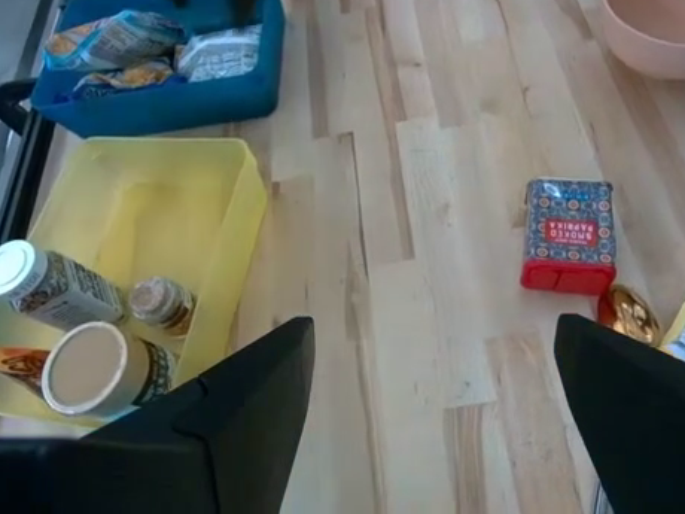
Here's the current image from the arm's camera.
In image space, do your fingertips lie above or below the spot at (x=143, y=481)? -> Above
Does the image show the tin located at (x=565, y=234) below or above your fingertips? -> Above
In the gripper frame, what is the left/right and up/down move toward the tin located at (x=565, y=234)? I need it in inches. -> Right: 4.7 in; down: 2.3 in
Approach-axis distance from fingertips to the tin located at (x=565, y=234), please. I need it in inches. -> Around 9.9 in
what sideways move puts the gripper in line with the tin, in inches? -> Right: 4.7 in
